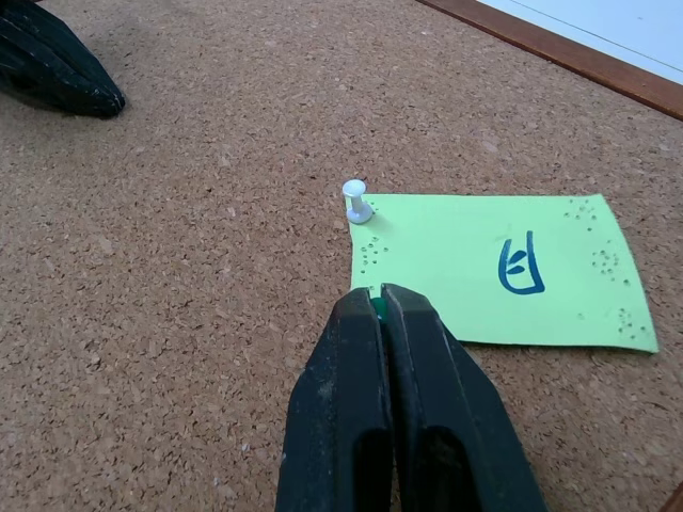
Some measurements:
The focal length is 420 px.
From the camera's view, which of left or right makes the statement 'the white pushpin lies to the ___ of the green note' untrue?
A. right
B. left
A
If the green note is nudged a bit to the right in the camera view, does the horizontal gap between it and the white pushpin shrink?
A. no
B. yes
A
